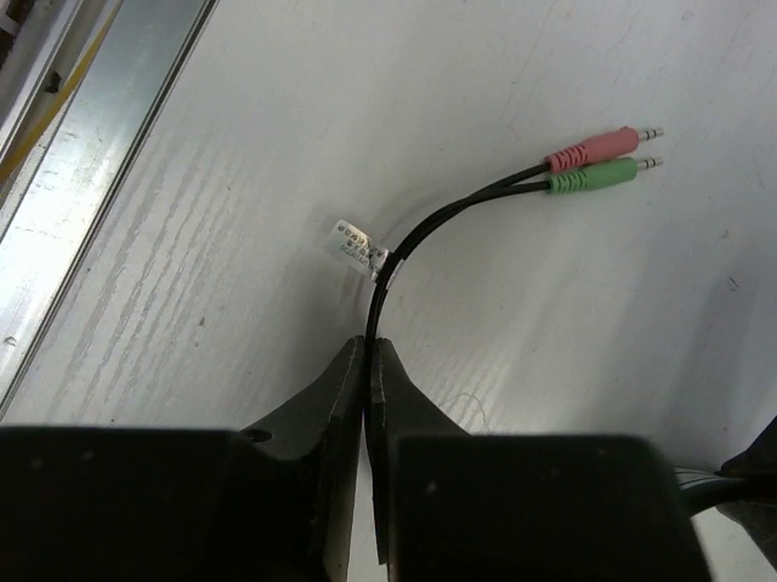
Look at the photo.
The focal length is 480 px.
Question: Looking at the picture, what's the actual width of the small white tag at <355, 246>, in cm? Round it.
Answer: ~1 cm.

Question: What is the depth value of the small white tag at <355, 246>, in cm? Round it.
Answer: ~15 cm.

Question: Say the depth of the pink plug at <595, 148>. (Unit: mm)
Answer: ~158 mm.

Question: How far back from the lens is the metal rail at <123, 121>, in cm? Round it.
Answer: ~13 cm.

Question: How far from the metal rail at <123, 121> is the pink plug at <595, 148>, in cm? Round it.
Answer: ~15 cm.

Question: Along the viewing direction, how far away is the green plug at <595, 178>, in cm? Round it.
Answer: ~16 cm.

